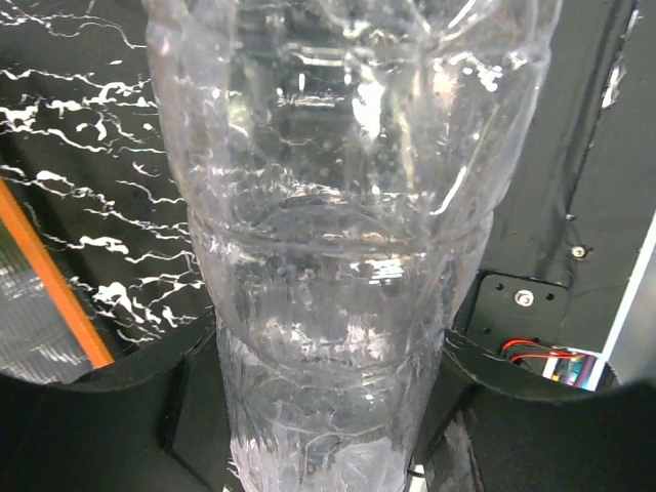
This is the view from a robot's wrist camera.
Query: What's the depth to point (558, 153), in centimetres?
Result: 30.2 centimetres
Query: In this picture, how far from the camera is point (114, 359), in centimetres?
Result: 42.8 centimetres
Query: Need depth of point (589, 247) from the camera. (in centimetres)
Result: 31.2 centimetres
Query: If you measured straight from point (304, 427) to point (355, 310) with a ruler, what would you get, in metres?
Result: 0.033 metres
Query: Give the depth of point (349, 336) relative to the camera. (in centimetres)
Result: 8.3 centimetres
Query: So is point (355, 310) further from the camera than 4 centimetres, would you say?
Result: yep
